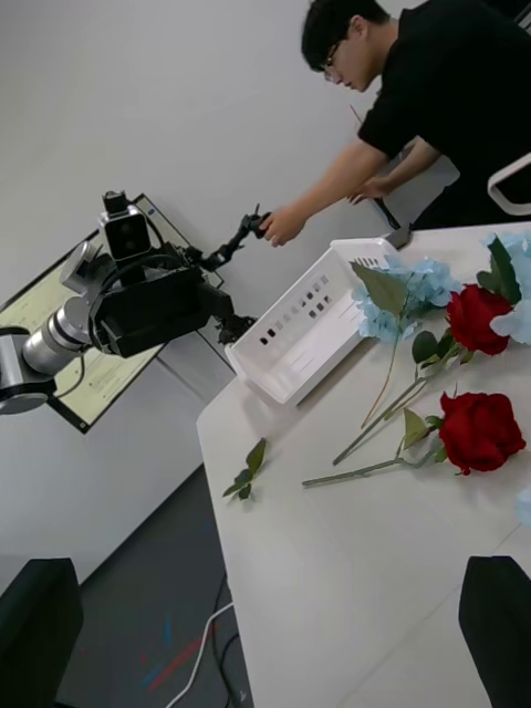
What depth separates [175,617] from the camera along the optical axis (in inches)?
74.70

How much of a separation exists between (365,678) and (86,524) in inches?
107.78

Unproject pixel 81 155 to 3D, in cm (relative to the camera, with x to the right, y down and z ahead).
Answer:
(-91.2, -102.3, 220.3)

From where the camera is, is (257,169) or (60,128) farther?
(257,169)

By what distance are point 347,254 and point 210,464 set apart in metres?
0.545

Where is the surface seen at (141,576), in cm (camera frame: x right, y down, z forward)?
(-65.4, 122.1, 237.8)

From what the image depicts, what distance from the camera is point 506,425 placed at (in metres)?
0.417

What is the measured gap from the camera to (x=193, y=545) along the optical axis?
7.291 feet

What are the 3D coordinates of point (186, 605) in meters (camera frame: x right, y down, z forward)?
(-0.324, 1.105, 1.904)

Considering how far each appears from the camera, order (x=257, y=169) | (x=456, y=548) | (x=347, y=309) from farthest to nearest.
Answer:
(x=257, y=169)
(x=347, y=309)
(x=456, y=548)

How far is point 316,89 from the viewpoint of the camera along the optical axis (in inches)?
93.30

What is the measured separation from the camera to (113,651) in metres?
2.050

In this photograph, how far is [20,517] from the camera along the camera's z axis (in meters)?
2.582

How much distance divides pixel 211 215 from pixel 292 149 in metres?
0.586

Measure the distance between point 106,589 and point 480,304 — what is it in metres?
2.768

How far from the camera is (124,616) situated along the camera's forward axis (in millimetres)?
2202

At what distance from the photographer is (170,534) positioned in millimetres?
2471

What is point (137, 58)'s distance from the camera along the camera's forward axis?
2.128 m

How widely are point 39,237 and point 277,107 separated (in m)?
1.455

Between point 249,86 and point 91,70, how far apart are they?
31.16 inches

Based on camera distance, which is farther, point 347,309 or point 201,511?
point 201,511

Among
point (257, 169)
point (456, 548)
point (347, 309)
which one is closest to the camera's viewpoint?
point (456, 548)

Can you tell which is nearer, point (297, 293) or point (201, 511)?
point (297, 293)
